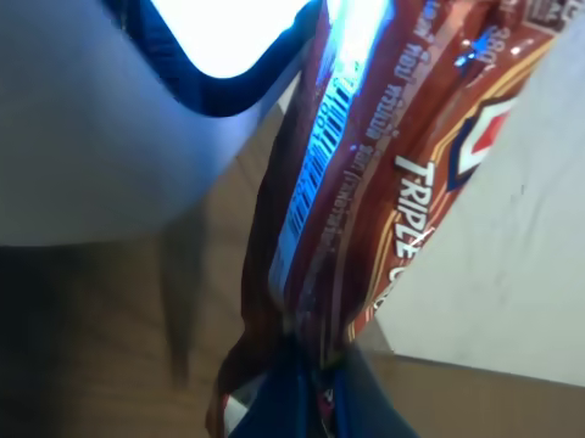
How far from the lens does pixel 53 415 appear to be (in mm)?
114

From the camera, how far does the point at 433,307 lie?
46.8 cm

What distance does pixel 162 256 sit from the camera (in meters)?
0.150

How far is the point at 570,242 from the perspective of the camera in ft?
1.118

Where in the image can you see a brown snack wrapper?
(413,181)

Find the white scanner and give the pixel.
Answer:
(218, 49)

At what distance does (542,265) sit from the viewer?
372 mm

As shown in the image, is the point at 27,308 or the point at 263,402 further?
the point at 27,308

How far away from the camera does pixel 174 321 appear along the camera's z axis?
6.27 inches

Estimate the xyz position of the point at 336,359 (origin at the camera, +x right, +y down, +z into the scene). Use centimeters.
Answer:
(0.9, 2.7, 7.6)

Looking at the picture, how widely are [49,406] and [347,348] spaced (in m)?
0.090

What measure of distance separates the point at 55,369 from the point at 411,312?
441 mm

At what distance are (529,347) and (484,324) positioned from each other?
9.6 cm

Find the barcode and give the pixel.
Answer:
(306, 195)

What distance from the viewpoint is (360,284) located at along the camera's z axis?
0.244 feet

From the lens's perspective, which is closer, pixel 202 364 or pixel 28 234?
pixel 28 234

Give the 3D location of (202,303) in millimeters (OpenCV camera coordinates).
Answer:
(-39, 37, 176)

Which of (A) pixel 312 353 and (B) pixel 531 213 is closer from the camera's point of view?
(A) pixel 312 353

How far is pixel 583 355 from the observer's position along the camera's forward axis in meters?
0.522

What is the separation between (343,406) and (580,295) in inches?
18.04
